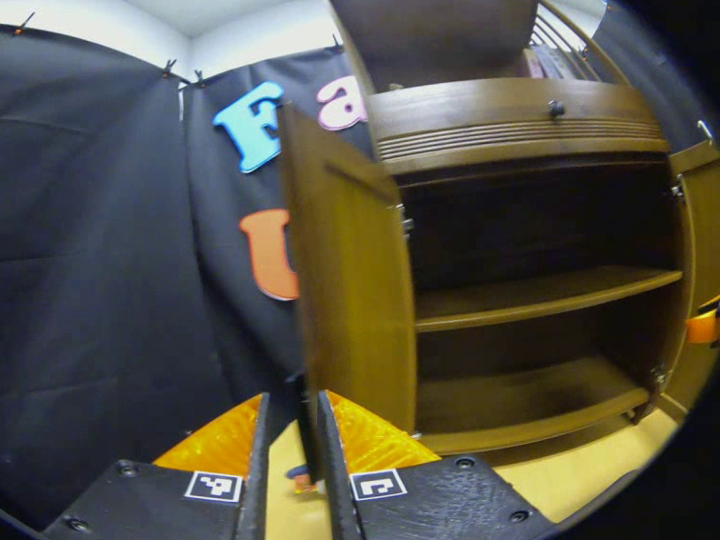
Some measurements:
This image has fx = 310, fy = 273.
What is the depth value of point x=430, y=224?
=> approximately 67.4 cm
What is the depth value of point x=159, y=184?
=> approximately 64.6 cm
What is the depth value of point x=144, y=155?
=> approximately 60.2 cm
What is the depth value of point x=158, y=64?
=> approximately 61.9 cm
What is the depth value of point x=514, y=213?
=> approximately 63.7 cm
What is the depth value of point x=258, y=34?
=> approximately 106.3 cm
